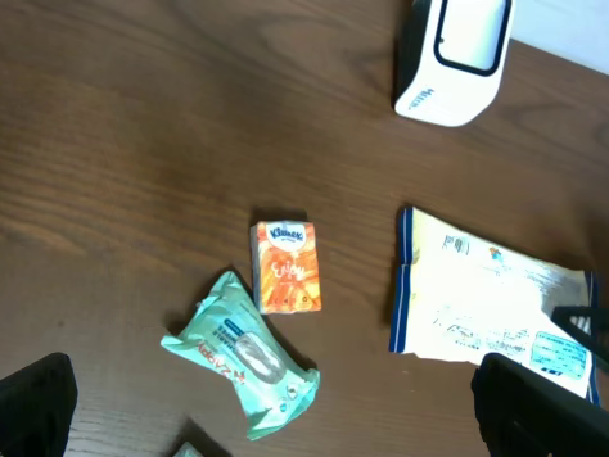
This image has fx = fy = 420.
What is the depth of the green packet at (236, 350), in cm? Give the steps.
Physical size ≈ 10.9 cm
Edges: (198, 310), (297, 416)
Size in pixels = √((297 - 198)² + (416 - 310)²) = 145 px
Distance = focal length · physical size / size in pixels = 420 · 10.9 / 145 = 31.6 cm
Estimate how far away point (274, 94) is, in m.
0.399
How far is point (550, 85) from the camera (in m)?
0.504
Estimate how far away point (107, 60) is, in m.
0.361
